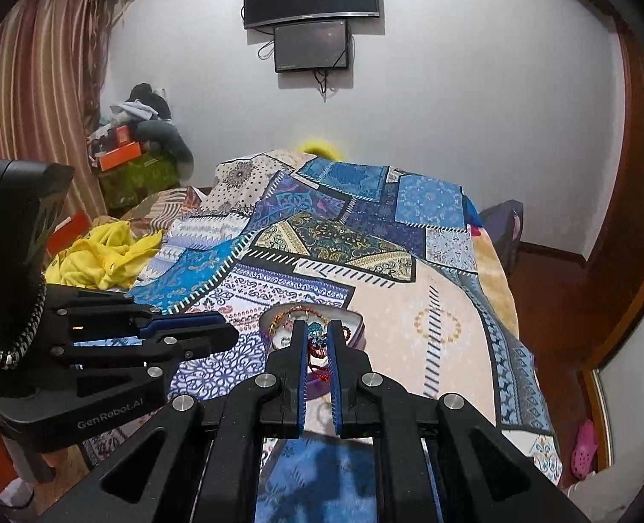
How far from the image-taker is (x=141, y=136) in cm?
119.7

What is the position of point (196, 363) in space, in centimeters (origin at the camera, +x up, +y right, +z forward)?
(-10.2, -12.5, 22.9)

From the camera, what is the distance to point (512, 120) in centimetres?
101.0

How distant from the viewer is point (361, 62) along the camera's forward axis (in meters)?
1.065

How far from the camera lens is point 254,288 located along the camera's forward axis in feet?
1.083

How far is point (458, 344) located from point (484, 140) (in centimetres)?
139.4

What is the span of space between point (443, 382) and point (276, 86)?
1.537 metres

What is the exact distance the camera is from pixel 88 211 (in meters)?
1.263

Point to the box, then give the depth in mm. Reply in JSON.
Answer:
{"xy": [355, 330], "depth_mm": 228}

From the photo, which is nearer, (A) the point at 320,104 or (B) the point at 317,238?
(B) the point at 317,238

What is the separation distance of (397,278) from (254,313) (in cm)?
19.0

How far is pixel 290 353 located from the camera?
93mm

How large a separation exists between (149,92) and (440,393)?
2.125 metres

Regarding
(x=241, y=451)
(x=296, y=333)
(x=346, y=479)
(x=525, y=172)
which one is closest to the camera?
(x=241, y=451)

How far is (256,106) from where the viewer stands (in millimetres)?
1314

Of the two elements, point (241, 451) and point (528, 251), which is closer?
point (241, 451)

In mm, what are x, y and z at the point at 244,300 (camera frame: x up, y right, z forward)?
(-48, -96, 316)

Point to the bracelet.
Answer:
(316, 336)

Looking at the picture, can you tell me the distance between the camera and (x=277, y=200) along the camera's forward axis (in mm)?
592
